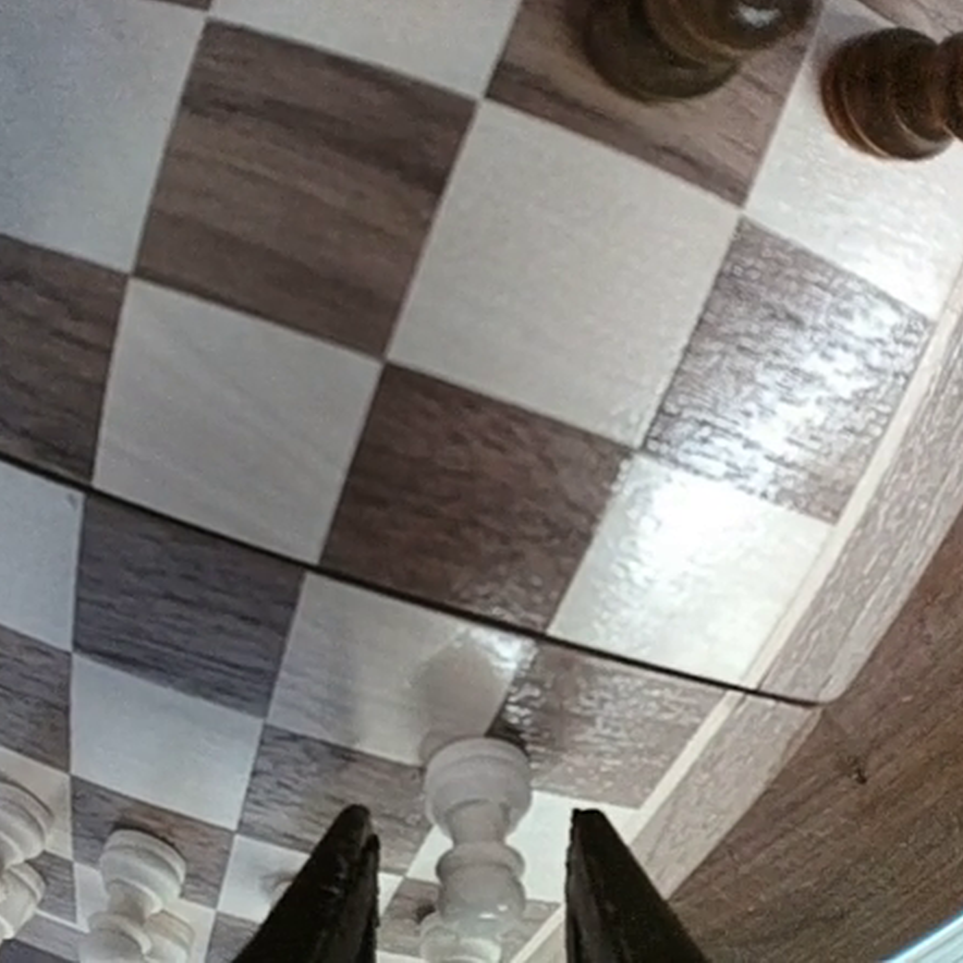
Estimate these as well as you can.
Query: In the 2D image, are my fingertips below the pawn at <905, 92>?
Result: Yes.
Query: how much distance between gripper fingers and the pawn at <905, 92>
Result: 10.4 cm.
